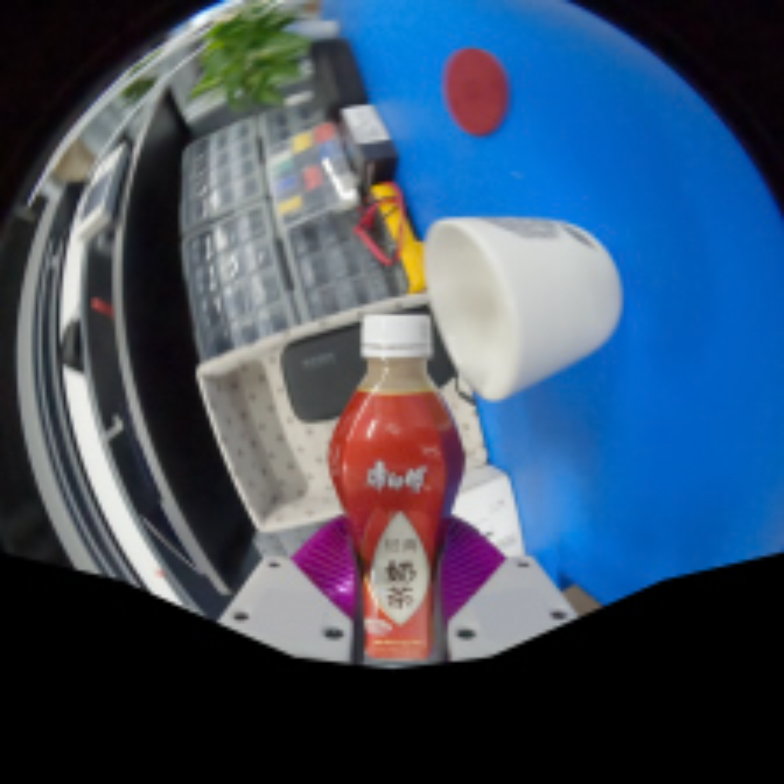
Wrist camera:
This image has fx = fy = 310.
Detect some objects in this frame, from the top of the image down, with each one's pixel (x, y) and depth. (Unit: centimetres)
- clear plastic organizer box: [222, 173]; 40.6 cm
- clear plastic organizer box: [313, 173]; 38.6 cm
- yellow multimeter: [397, 229]; 36.5 cm
- clear plastic organizer box: [334, 271]; 46.3 cm
- clear plastic organizer box: [236, 274]; 43.8 cm
- white cup: [516, 302]; 9.4 cm
- black case: [323, 372]; 37.3 cm
- small white box: [484, 502]; 36.0 cm

